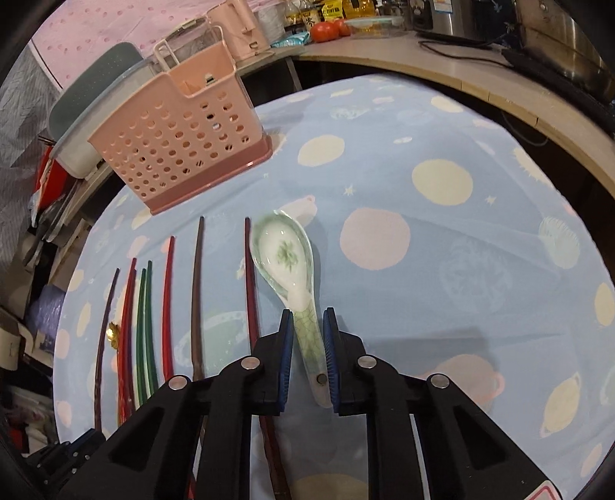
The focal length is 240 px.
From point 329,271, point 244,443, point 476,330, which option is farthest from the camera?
point 329,271

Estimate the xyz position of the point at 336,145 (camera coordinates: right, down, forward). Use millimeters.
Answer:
(27, -113, 219)

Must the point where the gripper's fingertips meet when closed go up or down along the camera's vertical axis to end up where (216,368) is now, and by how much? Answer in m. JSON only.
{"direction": "down", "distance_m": 0.034}

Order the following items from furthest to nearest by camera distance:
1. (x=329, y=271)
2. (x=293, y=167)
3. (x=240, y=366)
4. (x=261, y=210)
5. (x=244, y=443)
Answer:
(x=293, y=167) > (x=261, y=210) > (x=329, y=271) > (x=240, y=366) > (x=244, y=443)

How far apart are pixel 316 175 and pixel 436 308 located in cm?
14.6

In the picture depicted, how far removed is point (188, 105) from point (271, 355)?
22.5 centimetres

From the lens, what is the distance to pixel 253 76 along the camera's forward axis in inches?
20.00

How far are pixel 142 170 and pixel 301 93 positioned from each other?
29.9cm

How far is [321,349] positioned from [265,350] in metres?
0.043

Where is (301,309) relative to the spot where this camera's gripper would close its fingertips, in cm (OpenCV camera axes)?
(-0.6, -0.8, 0.4)

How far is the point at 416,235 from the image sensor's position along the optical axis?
0.471 ft

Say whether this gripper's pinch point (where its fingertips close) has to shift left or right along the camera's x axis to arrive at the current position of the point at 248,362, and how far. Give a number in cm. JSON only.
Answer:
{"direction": "left", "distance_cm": 2.1}

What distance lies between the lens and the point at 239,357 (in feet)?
0.442

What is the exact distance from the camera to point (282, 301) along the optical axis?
0.141m

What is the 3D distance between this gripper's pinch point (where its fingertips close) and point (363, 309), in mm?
30

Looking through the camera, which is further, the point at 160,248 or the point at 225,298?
the point at 160,248

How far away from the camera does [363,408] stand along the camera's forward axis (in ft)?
0.194

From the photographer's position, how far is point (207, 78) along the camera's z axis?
0.193 m

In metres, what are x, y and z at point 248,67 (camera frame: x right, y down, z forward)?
(-0.144, -0.455, 0.420)

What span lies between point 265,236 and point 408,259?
97 mm

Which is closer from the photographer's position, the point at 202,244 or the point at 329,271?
the point at 329,271

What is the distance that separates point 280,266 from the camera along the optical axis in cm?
15.2

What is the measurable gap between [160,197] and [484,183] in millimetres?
344

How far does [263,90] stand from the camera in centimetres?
58.2

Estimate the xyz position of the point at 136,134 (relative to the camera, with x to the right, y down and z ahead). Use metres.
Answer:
(-0.179, -0.129, 0.173)

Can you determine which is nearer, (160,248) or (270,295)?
(270,295)

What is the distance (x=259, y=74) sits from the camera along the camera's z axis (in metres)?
0.503
